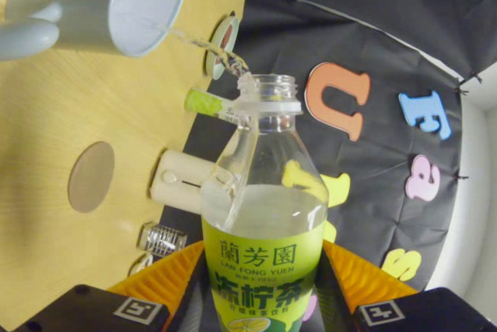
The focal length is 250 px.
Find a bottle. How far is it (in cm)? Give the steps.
Position in the image: (264, 194)
Edges: (201, 213), (326, 213)
Span in pixels = 326 − 201 = 125 px
Physical span ≈ 5.4 cm
Distance from the camera = focal length × physical span ÷ span in pixels = 250 × 5.4 ÷ 125 = 10.8 cm
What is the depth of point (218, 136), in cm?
83.5
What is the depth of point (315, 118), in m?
0.944
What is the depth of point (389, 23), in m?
1.007
